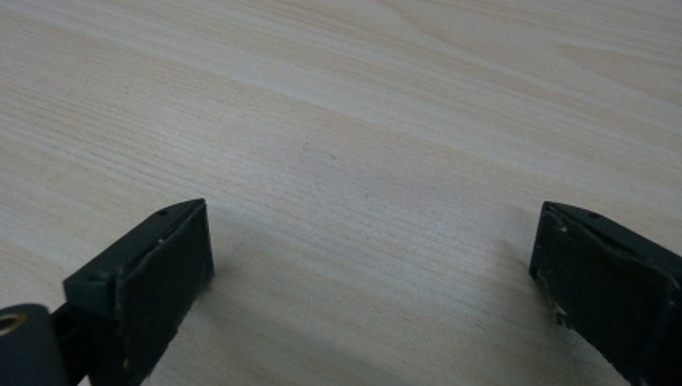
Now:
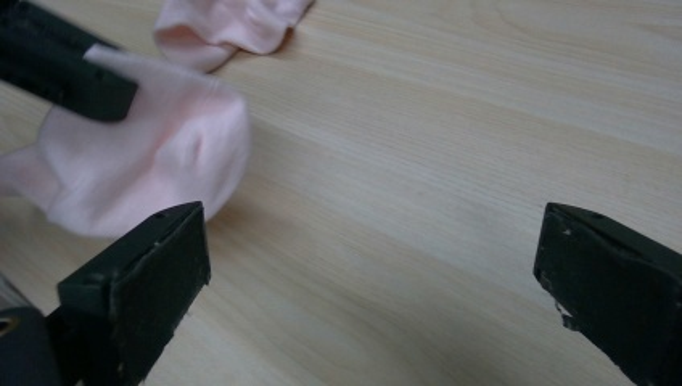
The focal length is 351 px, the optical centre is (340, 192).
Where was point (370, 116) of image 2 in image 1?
[34, 80]
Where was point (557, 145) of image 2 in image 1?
[247, 113]
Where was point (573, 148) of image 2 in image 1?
[264, 116]
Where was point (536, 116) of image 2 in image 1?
[234, 80]
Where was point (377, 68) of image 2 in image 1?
[65, 22]
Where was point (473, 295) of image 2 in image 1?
hidden
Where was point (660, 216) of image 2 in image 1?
[334, 190]
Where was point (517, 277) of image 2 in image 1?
hidden
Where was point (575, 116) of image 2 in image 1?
[275, 81]
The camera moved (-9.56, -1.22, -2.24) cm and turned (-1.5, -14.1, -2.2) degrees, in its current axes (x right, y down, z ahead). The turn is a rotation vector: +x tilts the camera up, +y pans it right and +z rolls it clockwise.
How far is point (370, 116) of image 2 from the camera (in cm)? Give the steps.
In image 1: (34, 80)
Lens distortion: small
With the camera's turn undone = (34, 80) rotated by (1.5, 14.1, 2.2) degrees = (163, 79)
Disparity in x = 163 - 370 = -207 px
Pixels from centre = 163 - 340 = -177 px
Depth = (focal length * move right - pixels from centre * move ahead) / disparity = (351 * (-9.56) - (-177) * (-2.24)) / (-207) = (-3355.56 - 396.48) / (-207) = -3752.04 / (-207) = 18.1 cm
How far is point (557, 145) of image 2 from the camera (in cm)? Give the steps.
In image 1: (247, 113)
Lens distortion: small
With the camera's turn undone = (247, 113) rotated by (1.5, 14.1, 2.2) degrees = (338, 104)
Disparity in x = 338 - 557 = -219 px
Pixels from centre = 338 - 340 = -2 px
Depth = (focal length * move right - pixels from centre * move ahead) / disparity = (351 * (-9.56) - (-2) * (-2.24)) / (-219) = (-3355.56 - 4.48) / (-219) = -3360.04 / (-219) = 15.3 cm
